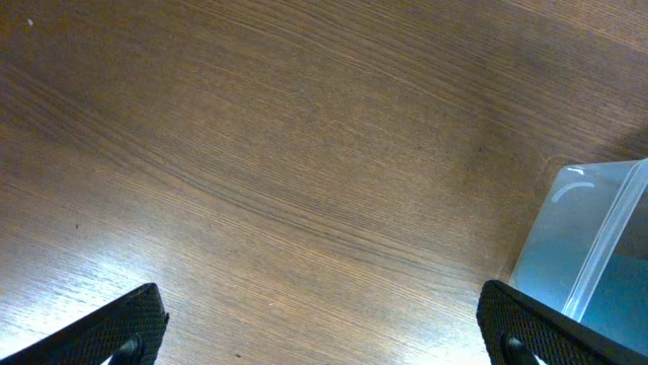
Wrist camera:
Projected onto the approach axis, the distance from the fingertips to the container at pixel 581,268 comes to 4 inches.
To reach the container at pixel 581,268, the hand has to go right.
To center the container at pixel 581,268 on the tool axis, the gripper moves 7 inches to the right and 3 inches down.
